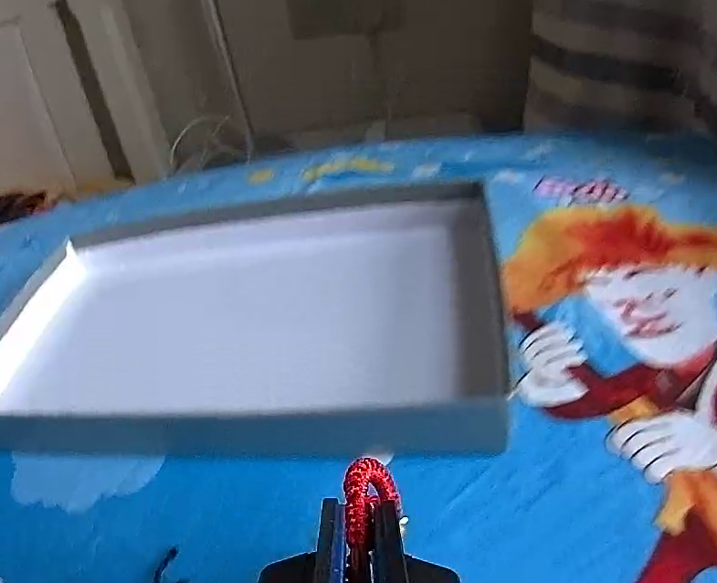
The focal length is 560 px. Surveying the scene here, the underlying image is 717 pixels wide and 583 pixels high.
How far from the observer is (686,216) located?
0.322m

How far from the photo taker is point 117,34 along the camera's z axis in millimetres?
802

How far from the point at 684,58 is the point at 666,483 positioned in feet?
1.666

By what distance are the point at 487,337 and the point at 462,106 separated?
0.742m

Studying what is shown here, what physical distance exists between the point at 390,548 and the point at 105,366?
24.2cm

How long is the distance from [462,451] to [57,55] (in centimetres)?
97.9

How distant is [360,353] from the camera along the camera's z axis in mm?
262

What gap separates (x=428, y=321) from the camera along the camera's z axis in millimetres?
273

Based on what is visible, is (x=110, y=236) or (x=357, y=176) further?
(x=357, y=176)

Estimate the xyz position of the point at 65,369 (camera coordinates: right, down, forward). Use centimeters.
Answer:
(-17.0, 4.0, 29.4)

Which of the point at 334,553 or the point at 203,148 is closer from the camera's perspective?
the point at 334,553

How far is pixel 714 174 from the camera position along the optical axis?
1.194 ft

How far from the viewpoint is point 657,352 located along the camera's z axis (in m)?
0.235

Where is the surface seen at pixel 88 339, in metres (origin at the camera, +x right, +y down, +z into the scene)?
(-0.163, 0.025, 0.313)

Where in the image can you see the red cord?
[364,555]

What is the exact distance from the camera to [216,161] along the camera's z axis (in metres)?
0.883

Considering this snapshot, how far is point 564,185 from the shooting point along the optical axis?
36.7cm

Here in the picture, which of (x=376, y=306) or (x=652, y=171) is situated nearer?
(x=376, y=306)
